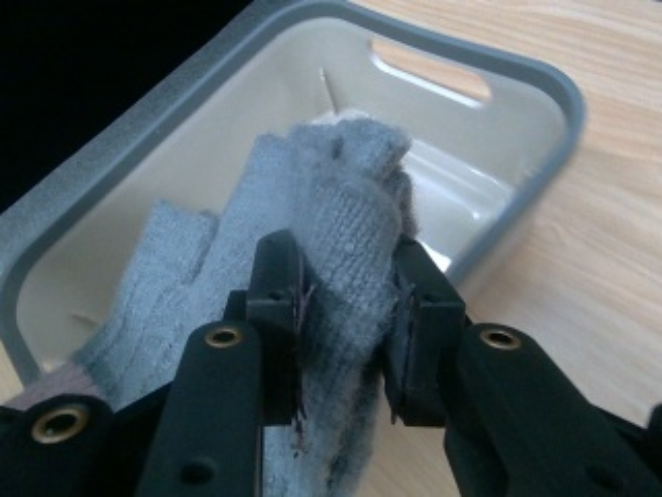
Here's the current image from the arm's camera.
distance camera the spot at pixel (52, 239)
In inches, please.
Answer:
approximately 9.7 inches
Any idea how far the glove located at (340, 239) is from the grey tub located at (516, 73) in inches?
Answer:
approximately 6.6 inches
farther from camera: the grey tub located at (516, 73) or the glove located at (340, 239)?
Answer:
the grey tub
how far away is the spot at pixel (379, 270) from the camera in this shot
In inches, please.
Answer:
approximately 3.6 inches
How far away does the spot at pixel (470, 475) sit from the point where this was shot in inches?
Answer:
approximately 2.6 inches
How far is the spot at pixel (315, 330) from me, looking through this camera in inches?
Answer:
approximately 3.5 inches
